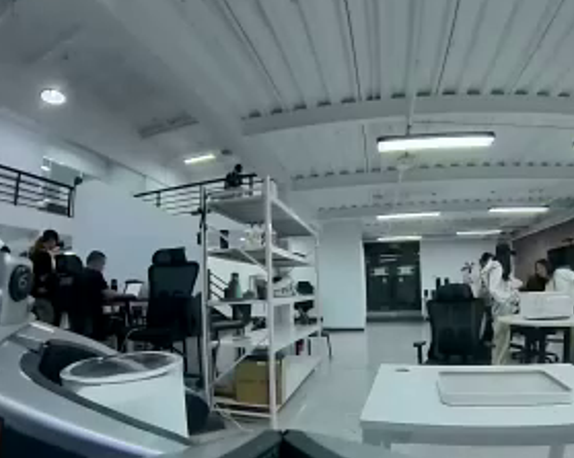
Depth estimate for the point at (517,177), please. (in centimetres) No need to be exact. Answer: 373 cm
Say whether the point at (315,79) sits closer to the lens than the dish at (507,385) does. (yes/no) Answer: no
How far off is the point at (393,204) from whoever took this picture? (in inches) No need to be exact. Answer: 203 in
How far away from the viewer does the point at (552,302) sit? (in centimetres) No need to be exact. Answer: 206 cm
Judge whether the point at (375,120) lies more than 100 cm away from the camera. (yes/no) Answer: yes
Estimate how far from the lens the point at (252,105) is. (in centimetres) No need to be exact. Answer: 276 cm
